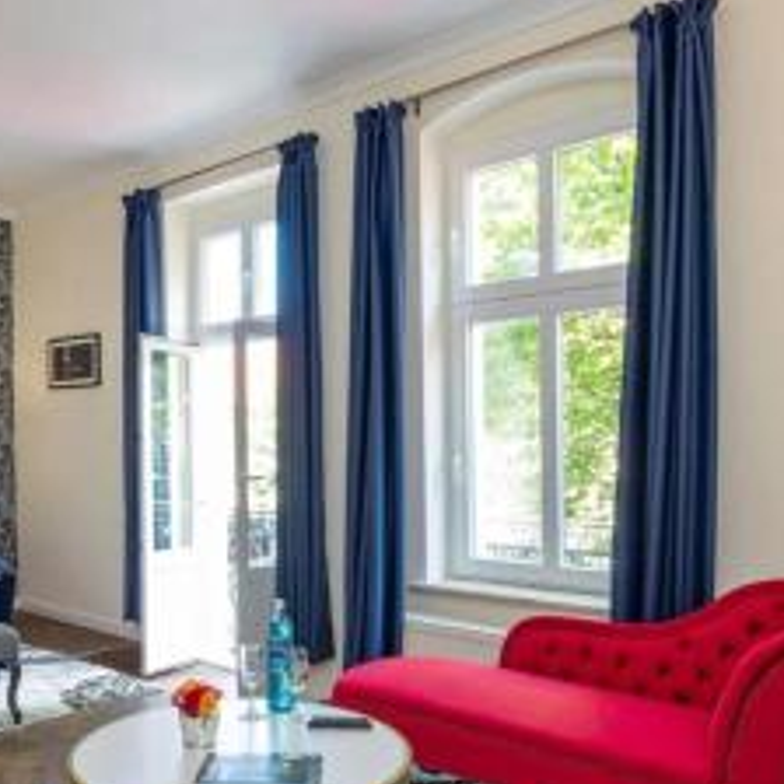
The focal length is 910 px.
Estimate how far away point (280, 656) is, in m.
2.58
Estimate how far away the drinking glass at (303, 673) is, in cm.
262.1
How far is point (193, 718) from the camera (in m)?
2.31
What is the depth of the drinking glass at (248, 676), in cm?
258.7
